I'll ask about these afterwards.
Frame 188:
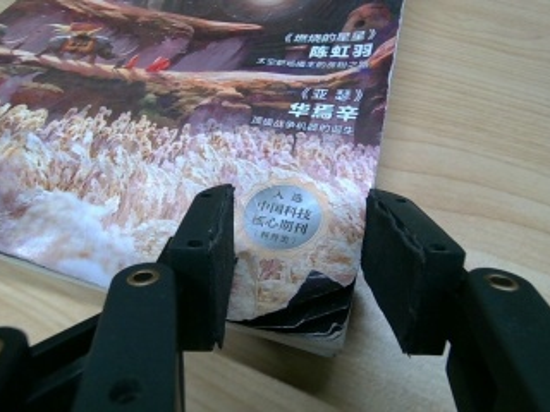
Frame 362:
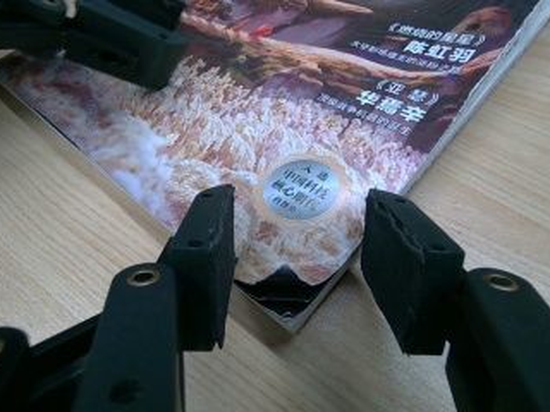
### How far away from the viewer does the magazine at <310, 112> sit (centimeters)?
13.9

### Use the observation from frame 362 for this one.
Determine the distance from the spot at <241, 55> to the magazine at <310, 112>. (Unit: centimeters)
5.3

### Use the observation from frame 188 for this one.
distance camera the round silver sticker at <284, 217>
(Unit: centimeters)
10.2

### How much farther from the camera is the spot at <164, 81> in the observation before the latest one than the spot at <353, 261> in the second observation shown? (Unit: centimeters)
5.5

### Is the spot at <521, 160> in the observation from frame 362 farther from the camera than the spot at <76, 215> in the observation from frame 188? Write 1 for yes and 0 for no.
1

